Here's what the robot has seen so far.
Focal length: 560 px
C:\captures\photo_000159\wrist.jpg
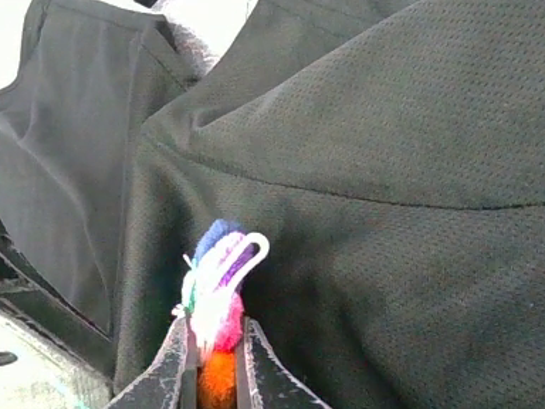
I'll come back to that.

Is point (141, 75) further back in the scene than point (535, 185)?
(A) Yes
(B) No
(A)
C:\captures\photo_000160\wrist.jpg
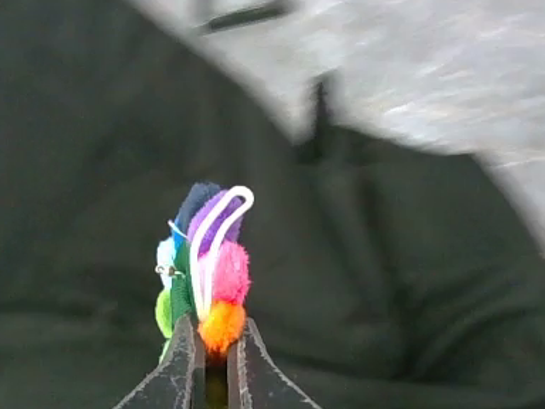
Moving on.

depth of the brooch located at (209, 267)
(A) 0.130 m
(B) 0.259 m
(A)
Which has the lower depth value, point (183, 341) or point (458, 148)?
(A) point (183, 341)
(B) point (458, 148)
(A)
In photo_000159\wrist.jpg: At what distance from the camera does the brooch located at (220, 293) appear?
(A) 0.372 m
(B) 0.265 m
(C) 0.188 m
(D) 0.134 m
(D)
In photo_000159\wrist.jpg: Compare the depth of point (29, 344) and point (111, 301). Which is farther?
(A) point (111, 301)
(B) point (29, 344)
(A)
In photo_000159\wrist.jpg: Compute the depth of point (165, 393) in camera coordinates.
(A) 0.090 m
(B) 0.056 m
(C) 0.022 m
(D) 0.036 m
(A)
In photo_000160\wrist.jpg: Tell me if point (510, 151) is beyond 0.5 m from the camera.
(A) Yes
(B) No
(B)
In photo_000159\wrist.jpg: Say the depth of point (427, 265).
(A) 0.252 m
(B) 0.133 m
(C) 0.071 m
(B)
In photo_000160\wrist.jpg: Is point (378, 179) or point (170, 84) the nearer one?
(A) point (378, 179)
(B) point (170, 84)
(A)
